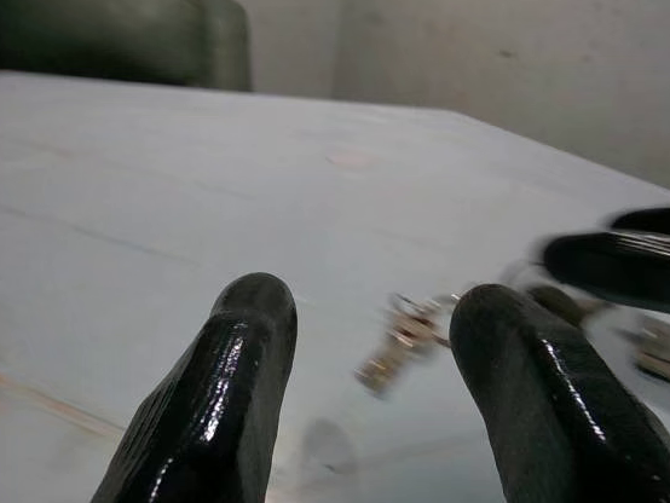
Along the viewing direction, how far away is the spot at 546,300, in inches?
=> 10.9 inches
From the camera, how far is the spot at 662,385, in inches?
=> 9.3 inches
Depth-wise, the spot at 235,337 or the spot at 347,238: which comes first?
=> The spot at 235,337
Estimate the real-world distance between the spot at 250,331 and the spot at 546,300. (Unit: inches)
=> 9.6 inches
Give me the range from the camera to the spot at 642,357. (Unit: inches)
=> 9.9 inches
